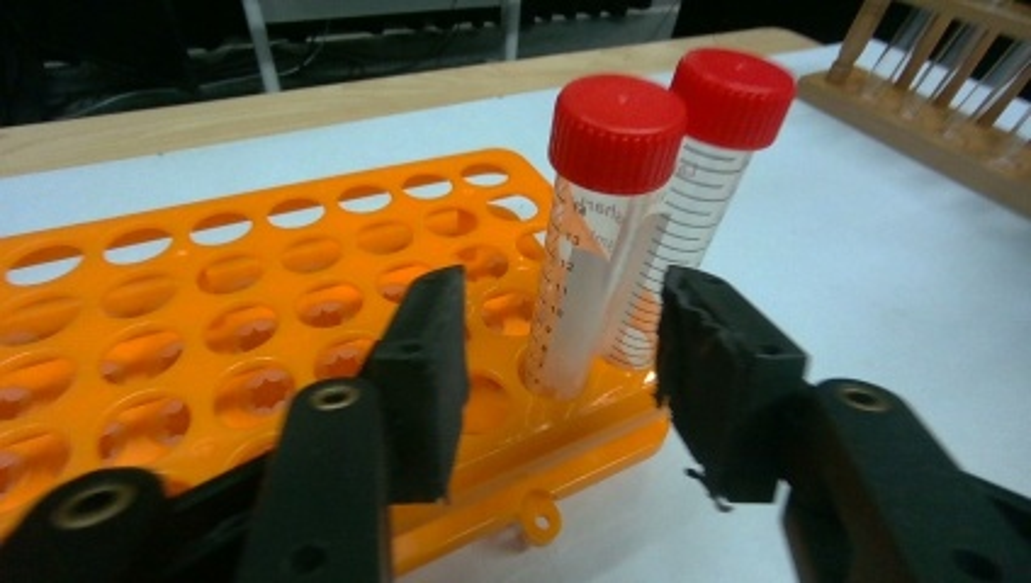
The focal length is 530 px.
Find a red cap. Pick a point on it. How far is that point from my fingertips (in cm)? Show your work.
Where the fingertips would meet: at (560, 327), depth ≈ 11.4 cm
Red cap: at (616, 125), depth ≈ 7.7 cm
Ahead = object depth − fingertip depth = 7.7 − 11.4 = -3.7 cm
Right of the fingertips ≈ 0.5 cm
Down from the fingertips ≈ -3.2 cm
Straight-line distance = √(ahead² + right² + down²) = √((-3.7)² + 0.5² + (-3.2)²) = 4.9 cm
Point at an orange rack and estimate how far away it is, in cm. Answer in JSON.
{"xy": [188, 309], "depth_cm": 13.9}
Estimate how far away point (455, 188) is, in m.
0.188
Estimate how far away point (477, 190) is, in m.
0.188
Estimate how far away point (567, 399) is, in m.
0.129
